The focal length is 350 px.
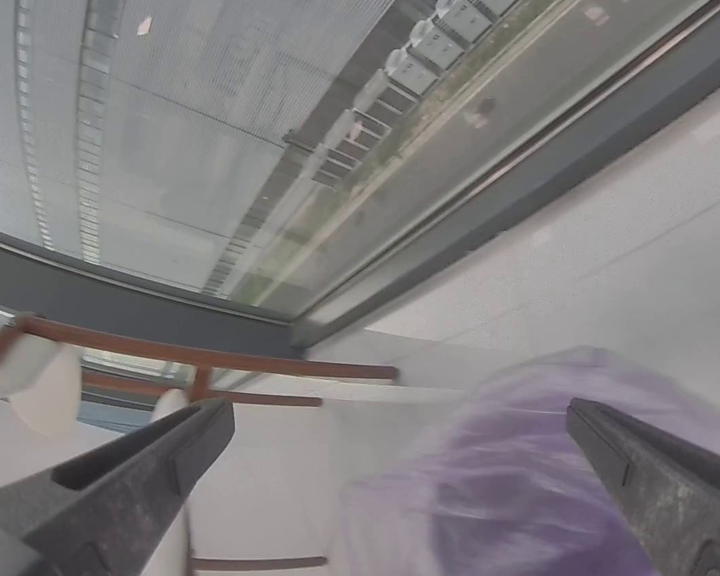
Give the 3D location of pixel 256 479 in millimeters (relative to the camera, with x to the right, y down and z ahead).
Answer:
(-402, 732, 1281)

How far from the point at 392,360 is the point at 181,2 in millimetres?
708

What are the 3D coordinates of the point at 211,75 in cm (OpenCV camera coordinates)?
(-20.2, -26.8, 39.6)

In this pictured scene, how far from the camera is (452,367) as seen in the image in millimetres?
610

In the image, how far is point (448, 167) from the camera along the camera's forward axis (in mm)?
543

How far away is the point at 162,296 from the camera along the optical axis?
3.057ft

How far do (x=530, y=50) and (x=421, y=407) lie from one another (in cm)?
61.1

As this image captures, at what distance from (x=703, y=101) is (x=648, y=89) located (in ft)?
0.268

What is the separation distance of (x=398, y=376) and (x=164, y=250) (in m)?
0.595

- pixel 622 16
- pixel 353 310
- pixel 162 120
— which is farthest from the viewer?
pixel 353 310

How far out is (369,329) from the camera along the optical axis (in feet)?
2.789

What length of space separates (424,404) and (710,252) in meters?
0.518

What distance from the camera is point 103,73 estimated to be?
0.379m

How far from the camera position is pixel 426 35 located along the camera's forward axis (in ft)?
1.136

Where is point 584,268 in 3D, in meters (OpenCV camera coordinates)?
(0.309, -0.019, 0.431)

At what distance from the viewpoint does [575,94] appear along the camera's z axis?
0.396 m

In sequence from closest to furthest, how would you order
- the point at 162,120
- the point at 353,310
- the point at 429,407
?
1. the point at 162,120
2. the point at 429,407
3. the point at 353,310

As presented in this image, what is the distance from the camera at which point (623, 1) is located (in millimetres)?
261

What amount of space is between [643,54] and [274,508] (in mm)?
1471

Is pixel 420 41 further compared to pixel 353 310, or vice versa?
pixel 353 310

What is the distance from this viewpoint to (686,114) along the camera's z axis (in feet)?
1.023

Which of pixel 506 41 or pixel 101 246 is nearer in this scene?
pixel 506 41

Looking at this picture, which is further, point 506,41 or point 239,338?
point 239,338
